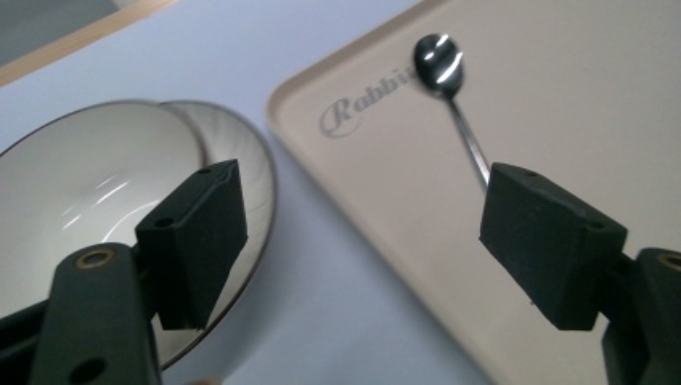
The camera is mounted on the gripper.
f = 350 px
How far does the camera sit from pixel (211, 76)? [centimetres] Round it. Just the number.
30
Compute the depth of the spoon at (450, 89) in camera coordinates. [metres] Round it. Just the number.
0.24
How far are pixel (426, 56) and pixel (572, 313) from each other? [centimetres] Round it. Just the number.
22
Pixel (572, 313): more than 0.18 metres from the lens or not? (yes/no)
no
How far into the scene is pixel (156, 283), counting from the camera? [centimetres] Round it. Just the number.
7
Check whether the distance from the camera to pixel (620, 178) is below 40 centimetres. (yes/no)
yes
